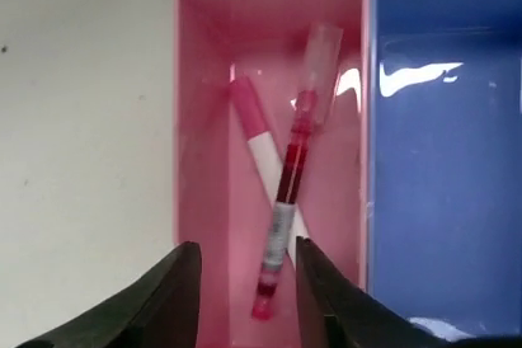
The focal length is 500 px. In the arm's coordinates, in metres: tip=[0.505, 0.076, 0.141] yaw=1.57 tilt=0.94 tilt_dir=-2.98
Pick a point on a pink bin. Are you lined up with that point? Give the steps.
Pink bin: at (244, 29)
Going straight down, the gripper lands at: (300, 234)
Gap right in the picture ≈ -0.018 m
Gap up in the picture ≈ 0.092 m
Picture right, in the arm's axes = (cos(yaw), sin(yaw)) = (cos(1.57), sin(1.57)) = (0.001, 1.000)
Picture up, in the arm's axes = (-sin(yaw), cos(yaw)) = (-1.000, 0.001)
Move = gap right × picture right + gap up × picture up = -0.018 × (0.001, 1.000) + 0.092 × (-1.000, 0.001) = (-0.092, -0.018) m
Target = tip + move = (0.505, 0.076) + (-0.092, -0.018) = (0.413, 0.058) m
Distance to move = √((-0.092)² + (-0.018)²) = 0.094 m
Lined up (within 0.02 m)? 0.094 ≥ 0.02, so no
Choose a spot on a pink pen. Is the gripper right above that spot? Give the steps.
Pink pen: at (315, 98)
Going straight down, the gripper lands at: (300, 234)
Gap right in the picture ≈ 0.010 m
Gap up in the picture ≈ 0.065 m
Picture right, in the arm's axes = (cos(yaw), sin(yaw)) = (cos(1.57), sin(1.57)) = (0.001, 1.000)
Picture up, in the arm's axes = (-sin(yaw), cos(yaw)) = (-1.000, 0.001)
Move = gap right × picture right + gap up × picture up = 0.010 × (0.001, 1.000) + 0.065 × (-1.000, 0.001) = (-0.065, 0.010) m
Target = tip + move = (0.505, 0.076) + (-0.065, 0.010) = (0.440, 0.086) m
Distance to move = √((-0.065)² + 0.010²) = 0.066 m
Lined up (within 0.02 m)? 0.066 ≥ 0.02, so no
